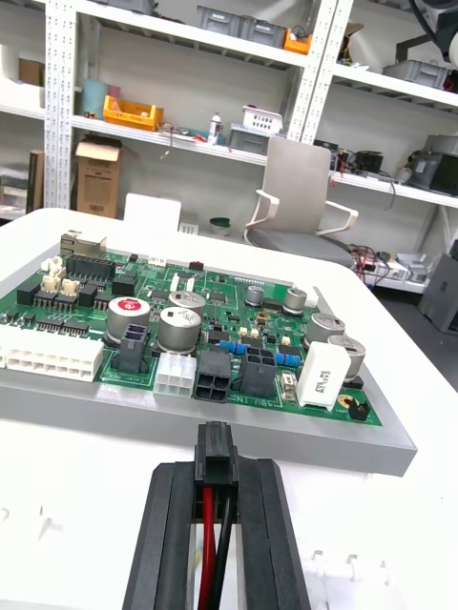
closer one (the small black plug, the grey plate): the small black plug
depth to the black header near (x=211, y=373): 142 mm
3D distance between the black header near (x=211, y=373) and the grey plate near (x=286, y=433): 36 mm
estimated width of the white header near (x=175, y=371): 15 mm
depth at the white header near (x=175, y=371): 143 mm
